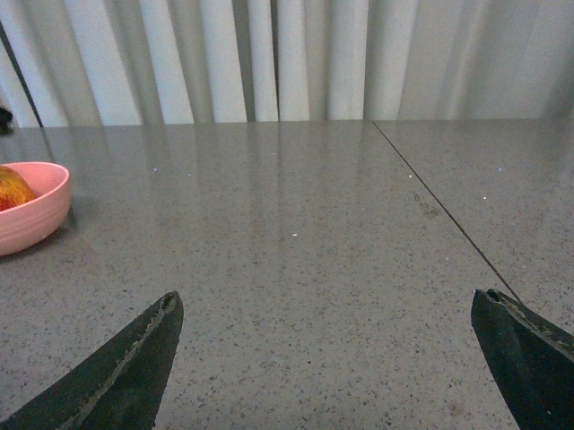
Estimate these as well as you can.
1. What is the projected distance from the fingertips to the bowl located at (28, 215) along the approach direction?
Around 18.2 centimetres
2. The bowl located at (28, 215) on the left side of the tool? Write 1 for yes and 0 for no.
1
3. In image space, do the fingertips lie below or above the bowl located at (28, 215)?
Below
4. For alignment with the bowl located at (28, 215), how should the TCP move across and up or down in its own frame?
22.6 centimetres left, then 7.6 centimetres down
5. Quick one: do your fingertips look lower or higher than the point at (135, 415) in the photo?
Higher
